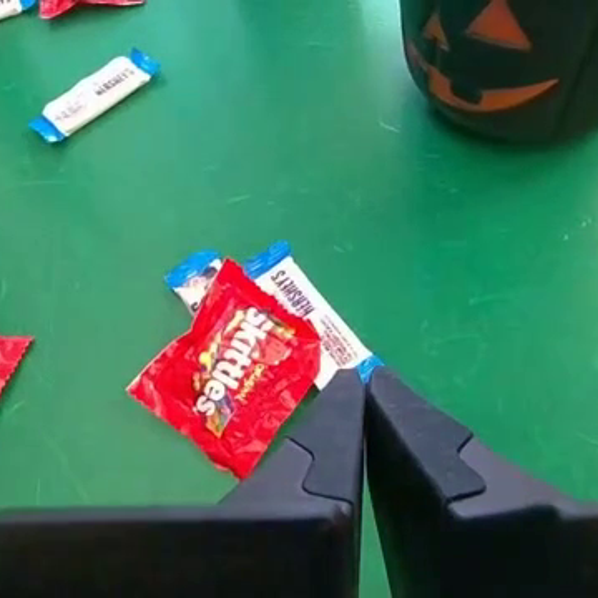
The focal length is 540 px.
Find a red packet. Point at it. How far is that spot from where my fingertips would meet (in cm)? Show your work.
Where the fingertips would meet: at (368, 391), depth ≈ 10.9 cm
Red packet: at (225, 384), depth ≈ 24.8 cm
Ahead = object depth - fingertip depth = 24.8 - 10.9 = 13.9 cm
Right of the fingertips ≈ -5.2 cm
Down from the fingertips ≈ 2.1 cm
Straight-line distance = sqrt(ahead^2 + right^2 + down^2) = sqrt(13.9^2 + (-5.2)^2 + 2.1^2) = 15.0 cm
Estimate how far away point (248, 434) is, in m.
0.244
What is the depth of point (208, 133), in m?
0.353
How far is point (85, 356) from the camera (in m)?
0.283
